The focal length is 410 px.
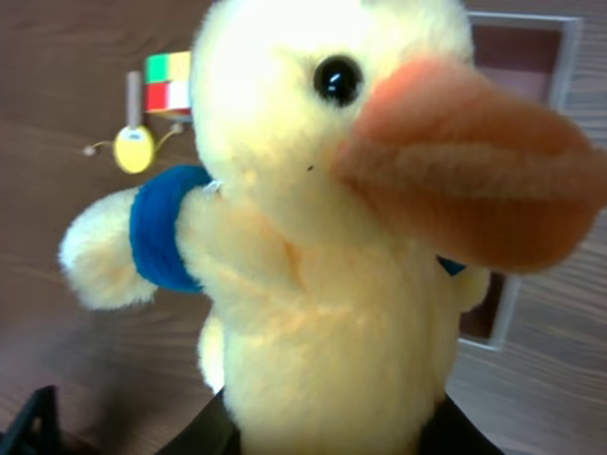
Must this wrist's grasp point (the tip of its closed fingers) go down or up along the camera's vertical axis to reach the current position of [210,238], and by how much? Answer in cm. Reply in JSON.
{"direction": "up", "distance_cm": 3.3}

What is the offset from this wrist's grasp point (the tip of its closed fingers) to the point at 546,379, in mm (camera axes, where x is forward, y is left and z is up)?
(206, -180, -82)

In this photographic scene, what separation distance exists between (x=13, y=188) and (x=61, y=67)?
165 millimetres

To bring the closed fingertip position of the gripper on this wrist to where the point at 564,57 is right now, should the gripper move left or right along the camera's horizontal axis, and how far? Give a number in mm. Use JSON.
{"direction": "right", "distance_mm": 138}

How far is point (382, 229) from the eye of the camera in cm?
6.4

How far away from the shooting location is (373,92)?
62 millimetres

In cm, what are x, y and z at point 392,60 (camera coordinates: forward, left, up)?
(6.3, -1.4, 2.6)

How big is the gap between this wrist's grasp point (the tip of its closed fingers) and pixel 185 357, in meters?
0.378

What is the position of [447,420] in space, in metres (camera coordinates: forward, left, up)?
(0.061, -0.022, -0.029)

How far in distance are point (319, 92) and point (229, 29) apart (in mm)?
19

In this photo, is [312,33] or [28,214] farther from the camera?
[28,214]

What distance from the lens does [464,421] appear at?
61 mm

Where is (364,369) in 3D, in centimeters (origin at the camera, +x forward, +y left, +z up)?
(6.3, -1.0, -2.2)

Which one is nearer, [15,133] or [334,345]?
[334,345]

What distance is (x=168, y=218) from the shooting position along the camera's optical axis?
0.073 meters

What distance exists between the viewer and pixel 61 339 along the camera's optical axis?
509mm

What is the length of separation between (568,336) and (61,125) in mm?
560

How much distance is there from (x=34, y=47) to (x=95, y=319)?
1.098 ft

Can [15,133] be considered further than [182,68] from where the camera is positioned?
Yes

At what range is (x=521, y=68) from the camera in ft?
0.975

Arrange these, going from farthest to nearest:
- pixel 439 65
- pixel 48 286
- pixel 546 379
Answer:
pixel 48 286, pixel 546 379, pixel 439 65

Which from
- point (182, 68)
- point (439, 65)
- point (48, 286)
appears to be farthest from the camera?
point (48, 286)

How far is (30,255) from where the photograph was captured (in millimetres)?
524

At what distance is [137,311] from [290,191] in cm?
44.4

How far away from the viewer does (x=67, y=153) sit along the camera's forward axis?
1.619 feet

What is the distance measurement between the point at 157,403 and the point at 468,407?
322 mm

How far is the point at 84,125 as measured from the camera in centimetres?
48.2
